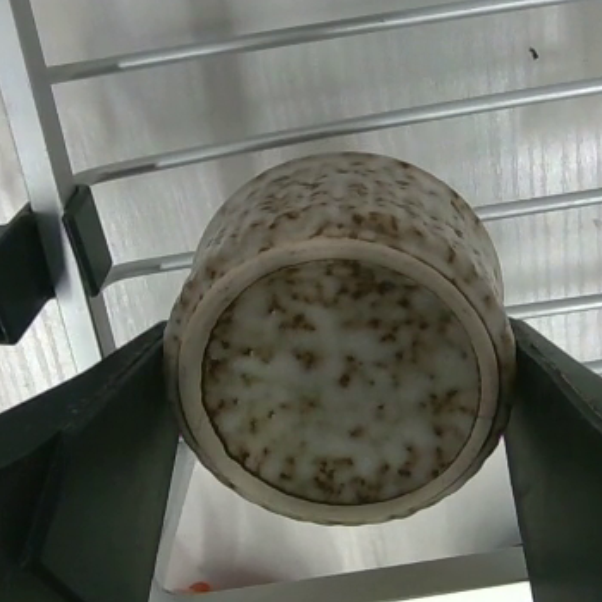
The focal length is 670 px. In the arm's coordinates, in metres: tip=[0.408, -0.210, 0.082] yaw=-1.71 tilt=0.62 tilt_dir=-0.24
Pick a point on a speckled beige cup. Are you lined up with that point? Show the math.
Speckled beige cup: pixel (339, 344)
Going straight down, the gripper lands at: (339, 338)
Offset right in the image ≈ -0.002 m
Offset up in the image ≈ 0.011 m
Image right, in the arm's axes = (cos(yaw), sin(yaw)) = (cos(-1.71), sin(-1.71)) = (-0.139, -0.990)
Image up, in the arm's axes = (-sin(yaw), cos(yaw)) = (0.990, -0.139)
Move = offset right × image right + offset up × image up = -0.002 × (-0.139, -0.990) + 0.011 × (0.990, -0.139) = (0.011, 0.000) m
Goal = tip + move = (0.408, -0.210) + (0.011, 0.000) = (0.419, -0.210) m
Length of the move = √(0.011² + 0.000²) = 0.011 m
Lined up (within 0.02 m)? 0.011 < 0.02, so yes
